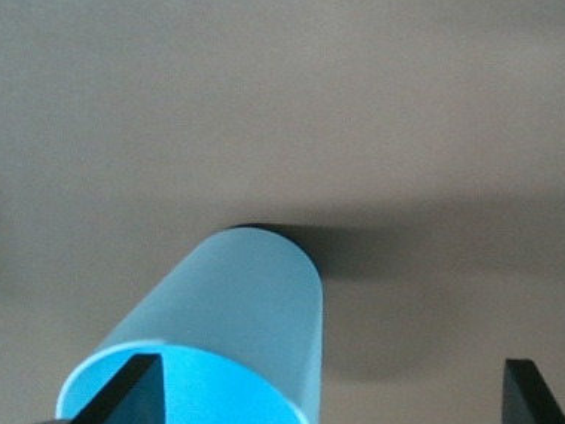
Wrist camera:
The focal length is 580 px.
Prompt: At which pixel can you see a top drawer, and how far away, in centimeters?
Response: No top drawer visible.

Prompt: Check whether the camera can see a blue cup. (Y/N)
Response: Y.

